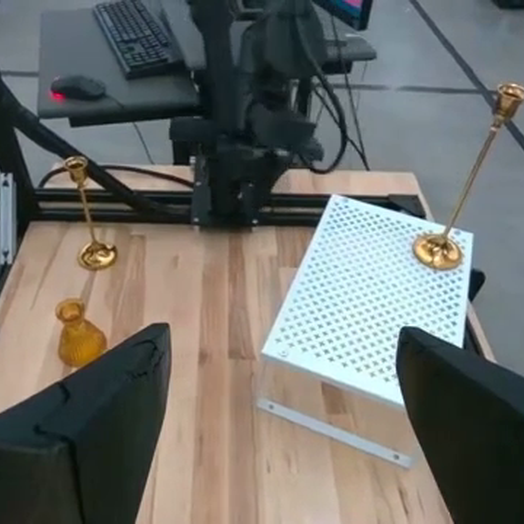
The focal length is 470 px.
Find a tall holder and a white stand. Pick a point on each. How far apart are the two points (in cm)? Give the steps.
Tall holder: at (438, 253), depth ≈ 65.9 cm
White stand: at (364, 291), depth ≈ 61.3 cm
Difference across the image ≈ 12.7 cm
Depth difference = 65.9 - 61.3 = 4.6 cm
Straight-line distance = sqrt(difference across the image^2 + depth difference^2) = sqrt(12.7^2 + 4.6^2) = 13.5 cm
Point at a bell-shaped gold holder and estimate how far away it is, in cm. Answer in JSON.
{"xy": [99, 252], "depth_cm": 81.4}
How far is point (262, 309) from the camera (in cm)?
75.8
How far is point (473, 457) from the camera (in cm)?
7.6
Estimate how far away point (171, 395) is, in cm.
64.9
